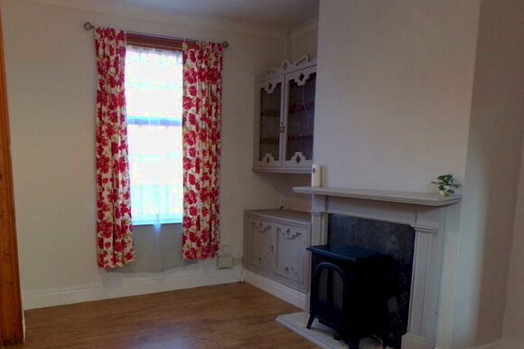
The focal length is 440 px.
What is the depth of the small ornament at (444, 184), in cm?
262.7
